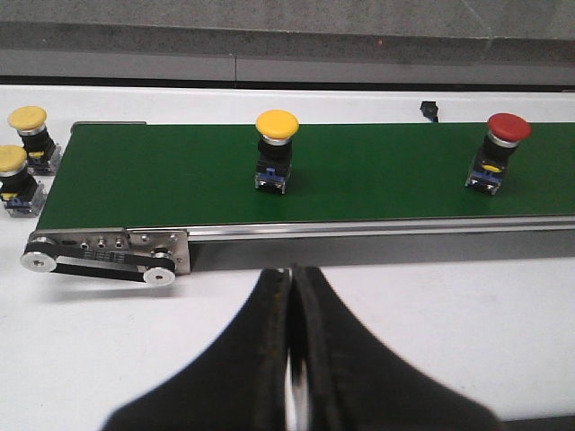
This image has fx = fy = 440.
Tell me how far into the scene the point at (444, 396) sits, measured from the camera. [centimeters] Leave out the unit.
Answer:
6.2
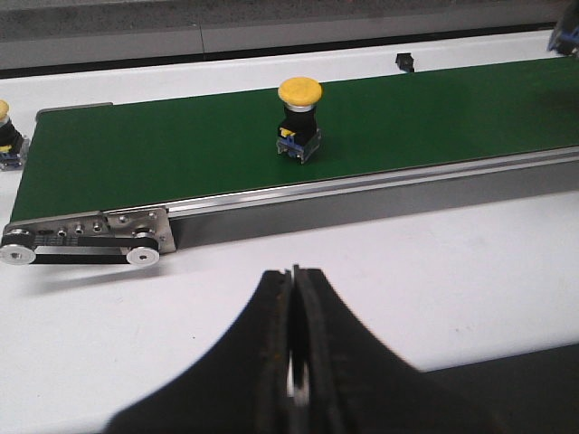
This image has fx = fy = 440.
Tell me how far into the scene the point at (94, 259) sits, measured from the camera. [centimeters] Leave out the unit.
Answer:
39.0
